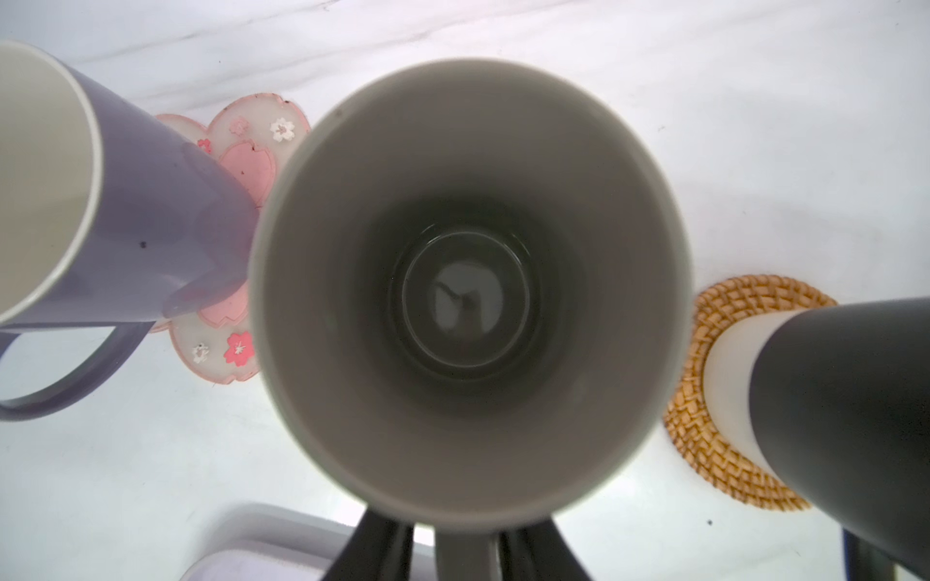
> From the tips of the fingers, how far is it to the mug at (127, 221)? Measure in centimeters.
~13 cm
